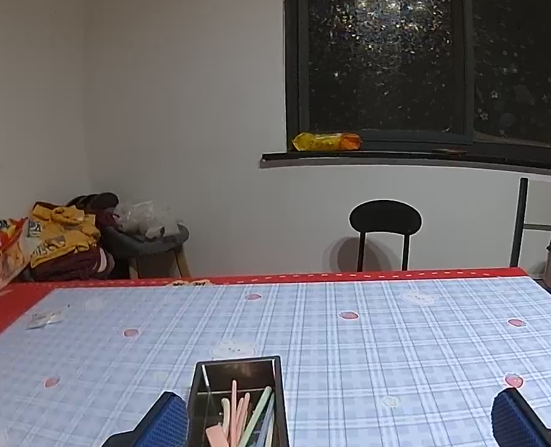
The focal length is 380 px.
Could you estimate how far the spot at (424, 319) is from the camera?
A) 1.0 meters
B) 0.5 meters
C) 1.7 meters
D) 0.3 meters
B)
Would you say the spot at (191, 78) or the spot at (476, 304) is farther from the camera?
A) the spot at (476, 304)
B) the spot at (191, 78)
B)
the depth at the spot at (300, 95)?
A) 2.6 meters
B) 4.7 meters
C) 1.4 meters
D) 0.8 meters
C)
